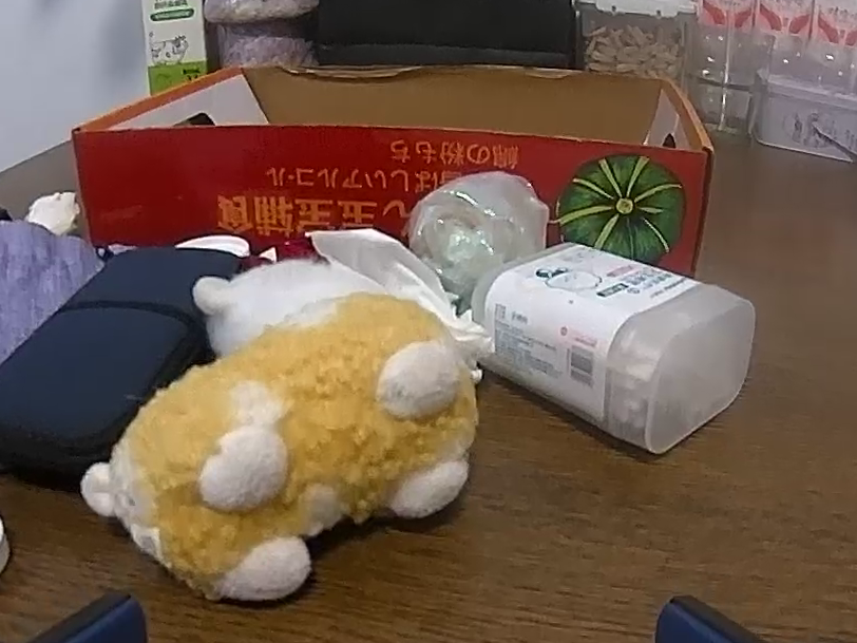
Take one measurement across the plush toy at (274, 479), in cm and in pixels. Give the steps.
Physical size ≈ 9.4 cm
Opposite edges: (206, 594), (384, 295)
Size in the image = √((384 - 206)² + (594 - 295)²) = 348 px
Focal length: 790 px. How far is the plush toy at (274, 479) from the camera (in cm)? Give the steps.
Depth = focal length × physical size / size in the image = 790 × 9.4 / 348 = 21.3 cm
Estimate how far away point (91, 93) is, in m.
0.971
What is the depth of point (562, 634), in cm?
19.3
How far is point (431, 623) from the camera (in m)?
0.198
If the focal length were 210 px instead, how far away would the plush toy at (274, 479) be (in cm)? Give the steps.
Depth = focal length × physical size / size in the image = 210 × 9.4 / 348 = 5.7 cm
